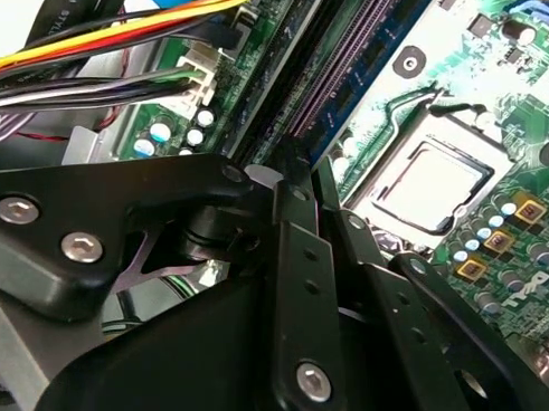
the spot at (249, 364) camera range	73 millimetres
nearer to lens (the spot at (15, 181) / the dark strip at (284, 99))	The spot at (15, 181)
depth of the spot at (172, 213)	103 millimetres
